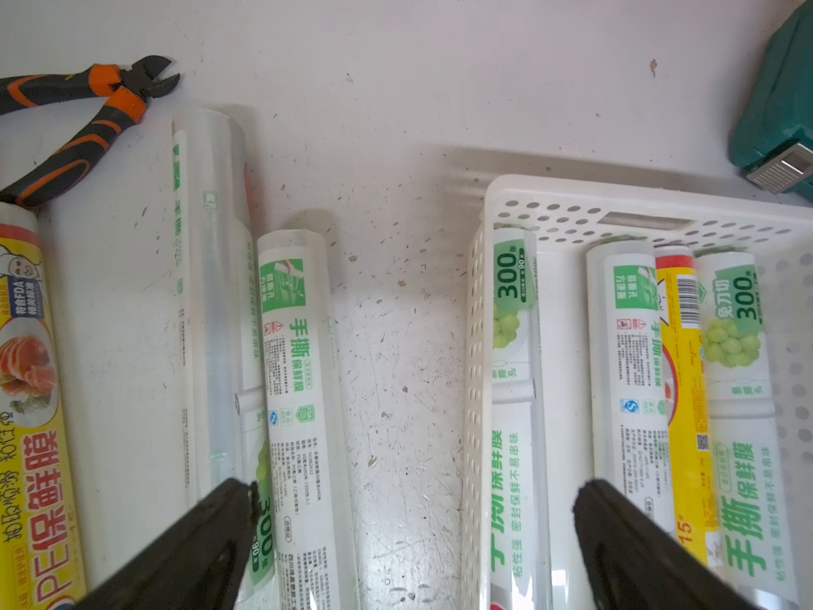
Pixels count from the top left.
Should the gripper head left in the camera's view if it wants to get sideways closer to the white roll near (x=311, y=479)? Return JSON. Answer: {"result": "yes"}
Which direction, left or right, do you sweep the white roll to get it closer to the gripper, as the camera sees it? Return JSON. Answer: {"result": "right"}
